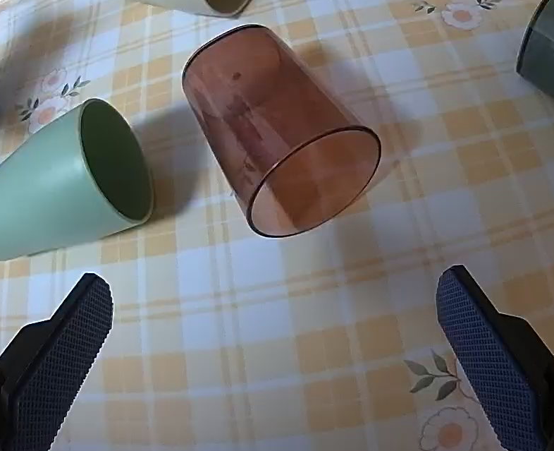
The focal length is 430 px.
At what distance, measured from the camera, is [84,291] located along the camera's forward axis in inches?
3.93

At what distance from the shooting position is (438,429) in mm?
174

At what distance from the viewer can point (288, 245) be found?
221mm

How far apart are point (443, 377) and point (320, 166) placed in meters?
0.12

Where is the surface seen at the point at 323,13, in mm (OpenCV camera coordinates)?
(33, -147, 279)

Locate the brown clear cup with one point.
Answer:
(278, 132)

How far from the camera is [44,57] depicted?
325 millimetres

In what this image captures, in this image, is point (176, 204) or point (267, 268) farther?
point (176, 204)

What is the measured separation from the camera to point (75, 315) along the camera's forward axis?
9.3 centimetres

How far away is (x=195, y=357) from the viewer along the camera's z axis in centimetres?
20.8

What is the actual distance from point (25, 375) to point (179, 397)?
0.14 meters

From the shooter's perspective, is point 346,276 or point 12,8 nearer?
point 346,276

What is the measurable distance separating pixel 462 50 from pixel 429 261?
0.467 feet

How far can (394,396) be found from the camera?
0.18 metres

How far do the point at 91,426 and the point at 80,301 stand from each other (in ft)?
0.49

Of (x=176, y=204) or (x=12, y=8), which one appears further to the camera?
(x=12, y=8)

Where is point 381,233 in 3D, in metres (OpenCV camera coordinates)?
(0.052, 0.005, 0.214)

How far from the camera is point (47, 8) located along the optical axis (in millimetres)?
346
